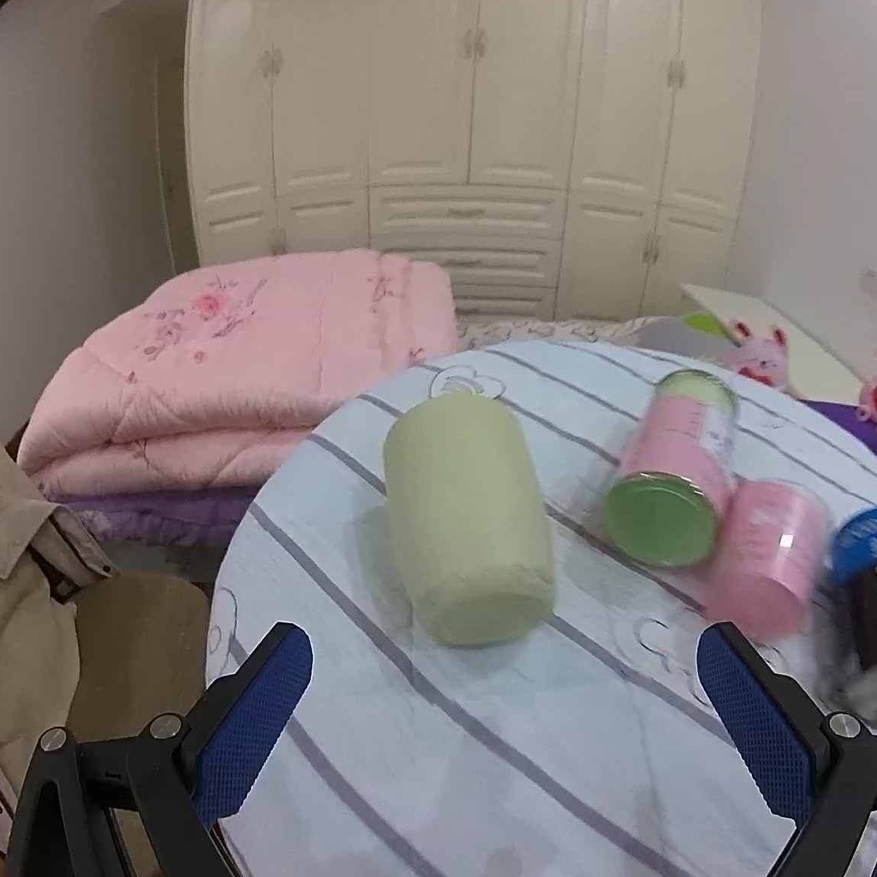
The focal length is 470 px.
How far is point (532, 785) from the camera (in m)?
0.163
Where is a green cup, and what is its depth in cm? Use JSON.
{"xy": [470, 524], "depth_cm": 19.2}
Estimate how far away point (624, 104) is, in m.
1.336
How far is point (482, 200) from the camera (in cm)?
161.4
